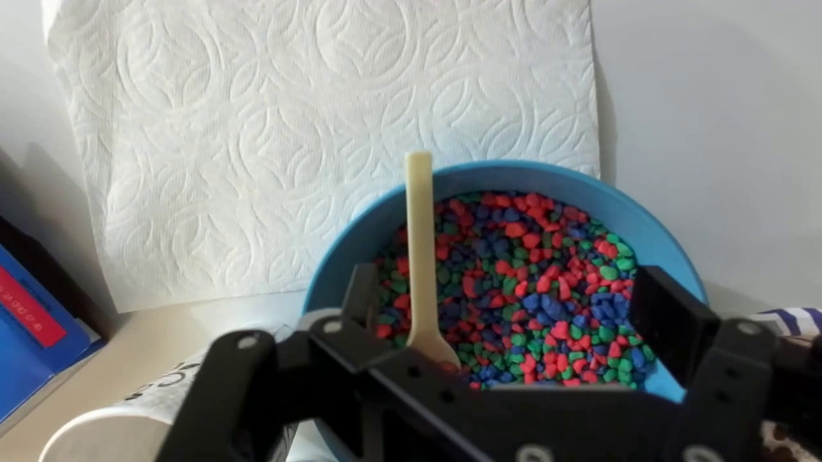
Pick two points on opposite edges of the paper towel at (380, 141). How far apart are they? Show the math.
True size ~ 28.2 cm
Endpoints: (79, 153), (598, 133)
Size in pixels = sqrt((598 - 79)**2 + (153 - 133)**2) = 519 px
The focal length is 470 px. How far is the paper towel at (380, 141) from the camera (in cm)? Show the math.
Depth = focal length * true size / size in pixels = 470 * 28.2 / 519 = 25.5 cm
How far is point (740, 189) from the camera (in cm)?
24.0
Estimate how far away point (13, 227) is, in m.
0.279
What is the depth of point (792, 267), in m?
0.246
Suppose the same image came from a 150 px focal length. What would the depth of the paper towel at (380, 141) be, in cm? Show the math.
Depth = focal length * true size / size in pixels = 150 * 28.2 / 519 = 8.2 cm
